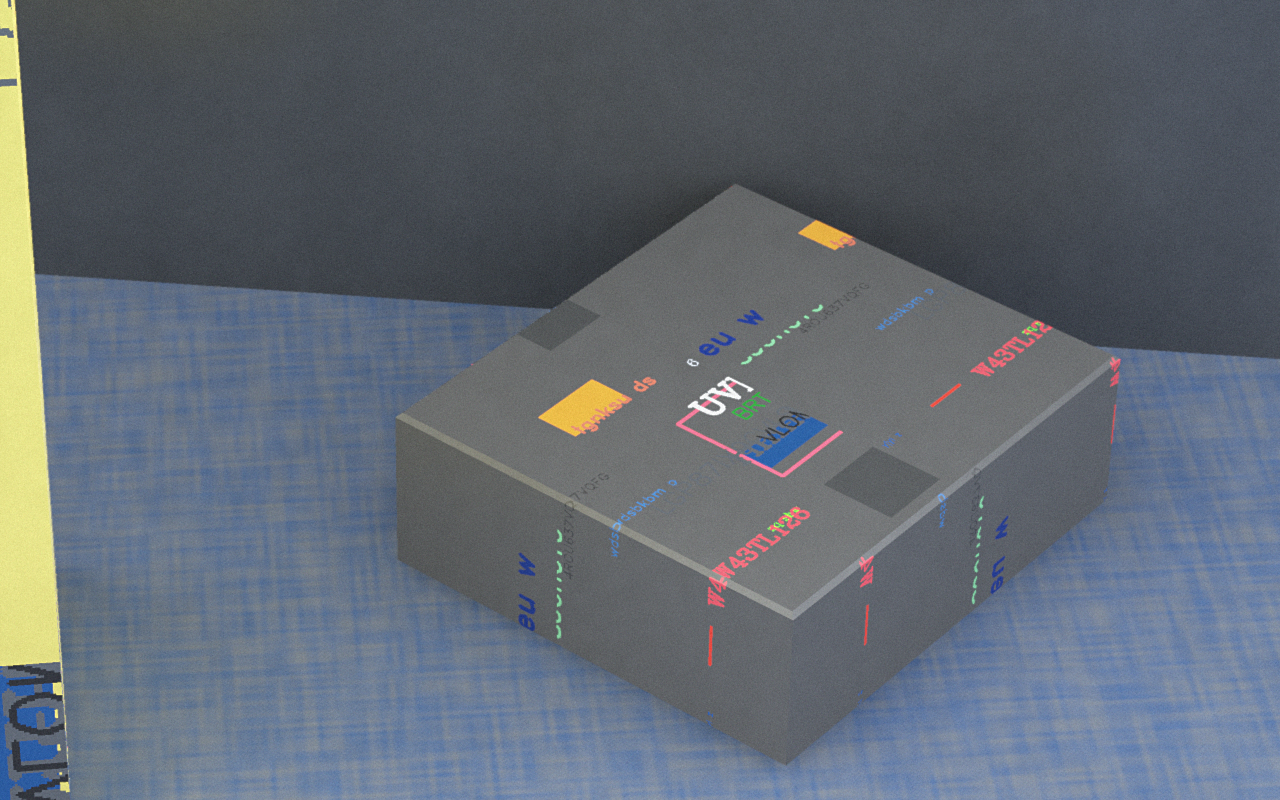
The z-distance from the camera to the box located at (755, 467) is 0.690 m.
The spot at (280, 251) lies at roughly 0.772 m from the camera.
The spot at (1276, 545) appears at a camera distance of 0.725 m.
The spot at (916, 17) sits 0.734 m from the camera.
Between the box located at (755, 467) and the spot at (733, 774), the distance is 0.048 m.
